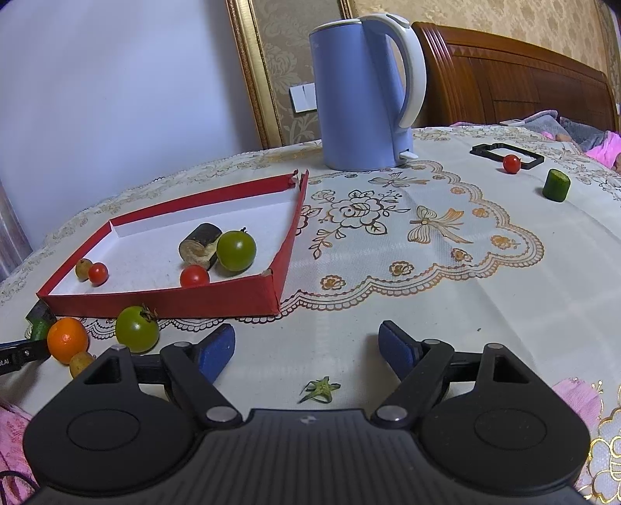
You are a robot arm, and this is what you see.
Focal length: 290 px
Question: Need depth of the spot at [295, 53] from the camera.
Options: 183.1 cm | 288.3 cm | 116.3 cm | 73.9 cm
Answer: 73.9 cm

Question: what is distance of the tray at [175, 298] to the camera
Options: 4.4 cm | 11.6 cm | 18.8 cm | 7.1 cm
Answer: 18.8 cm

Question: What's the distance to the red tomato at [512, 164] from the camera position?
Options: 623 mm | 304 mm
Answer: 304 mm

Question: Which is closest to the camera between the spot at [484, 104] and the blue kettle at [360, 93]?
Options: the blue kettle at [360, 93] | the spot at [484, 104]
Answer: the blue kettle at [360, 93]

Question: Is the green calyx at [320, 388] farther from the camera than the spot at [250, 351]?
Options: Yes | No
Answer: No

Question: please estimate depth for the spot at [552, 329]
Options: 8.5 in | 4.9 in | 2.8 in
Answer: 4.9 in

